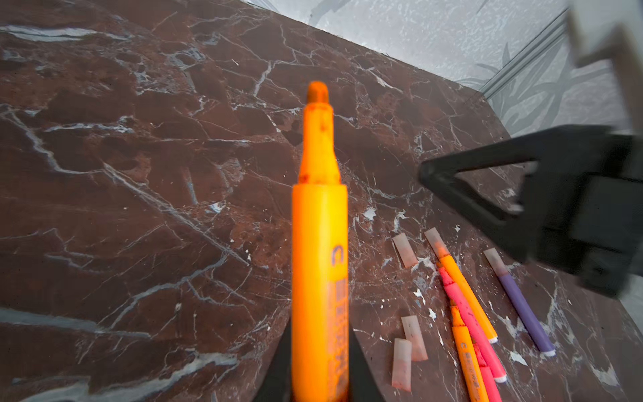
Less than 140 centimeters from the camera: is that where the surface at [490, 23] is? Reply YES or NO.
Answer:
YES
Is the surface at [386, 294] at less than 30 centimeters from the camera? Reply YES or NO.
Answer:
YES
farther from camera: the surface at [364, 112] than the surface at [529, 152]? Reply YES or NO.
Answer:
YES
